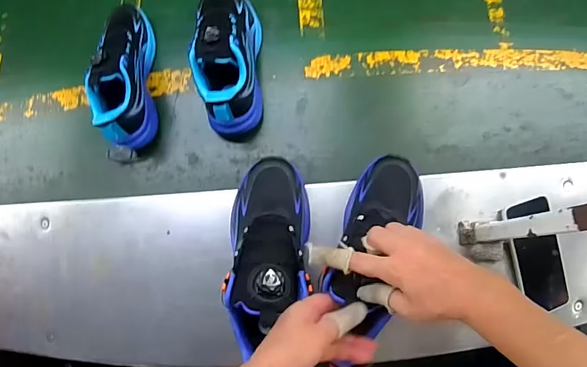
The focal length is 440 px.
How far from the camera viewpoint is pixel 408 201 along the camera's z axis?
0.493m

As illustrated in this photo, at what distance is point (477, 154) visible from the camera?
22.42 inches

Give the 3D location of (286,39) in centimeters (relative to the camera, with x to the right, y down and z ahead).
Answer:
(-1.1, -21.2, 61.7)

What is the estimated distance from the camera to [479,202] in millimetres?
545

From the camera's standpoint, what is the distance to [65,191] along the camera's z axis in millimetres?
609

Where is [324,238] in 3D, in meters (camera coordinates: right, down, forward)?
(0.040, 0.070, 0.550)

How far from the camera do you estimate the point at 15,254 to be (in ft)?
1.889

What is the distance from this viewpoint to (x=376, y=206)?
480mm

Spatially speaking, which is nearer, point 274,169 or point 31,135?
point 274,169

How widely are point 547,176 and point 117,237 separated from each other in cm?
61.3

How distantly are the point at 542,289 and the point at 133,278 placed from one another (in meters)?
0.556

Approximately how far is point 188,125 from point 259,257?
0.848ft

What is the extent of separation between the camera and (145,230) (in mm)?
570

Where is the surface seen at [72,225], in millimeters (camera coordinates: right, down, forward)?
(-324, 63, 578)

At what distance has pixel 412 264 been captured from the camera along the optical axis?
37.2 cm

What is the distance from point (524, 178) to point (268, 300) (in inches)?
15.23

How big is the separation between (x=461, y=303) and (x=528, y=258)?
9.61 inches

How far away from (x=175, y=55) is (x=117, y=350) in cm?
44.9

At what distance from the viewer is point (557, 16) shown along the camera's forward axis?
599 millimetres
